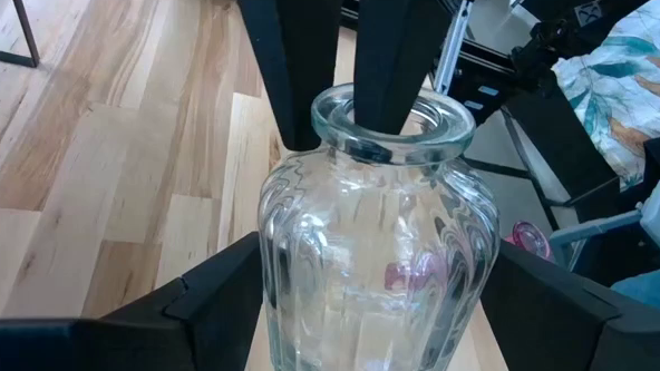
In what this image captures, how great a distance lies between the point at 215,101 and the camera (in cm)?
40.7

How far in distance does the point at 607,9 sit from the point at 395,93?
70.3 centimetres

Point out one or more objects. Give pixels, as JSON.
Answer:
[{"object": "clear vase", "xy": [376, 256]}]

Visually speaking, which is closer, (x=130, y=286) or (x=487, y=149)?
(x=130, y=286)

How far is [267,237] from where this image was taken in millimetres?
89

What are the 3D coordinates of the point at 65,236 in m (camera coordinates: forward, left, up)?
(0.282, 0.203, -0.039)

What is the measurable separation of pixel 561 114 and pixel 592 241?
1477 millimetres

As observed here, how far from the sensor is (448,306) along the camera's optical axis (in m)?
0.08

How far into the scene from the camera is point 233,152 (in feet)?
1.25

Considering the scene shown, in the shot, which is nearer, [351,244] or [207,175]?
[351,244]

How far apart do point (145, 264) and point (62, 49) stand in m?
0.24

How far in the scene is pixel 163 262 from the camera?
0.981 ft

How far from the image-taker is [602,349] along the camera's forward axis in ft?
0.19

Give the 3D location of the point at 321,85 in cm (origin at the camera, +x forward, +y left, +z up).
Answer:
(9.3, 0.2, 2.6)

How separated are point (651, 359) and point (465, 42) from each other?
741 mm

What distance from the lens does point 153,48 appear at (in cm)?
41.2

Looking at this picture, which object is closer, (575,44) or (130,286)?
(130,286)

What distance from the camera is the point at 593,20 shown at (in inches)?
22.82
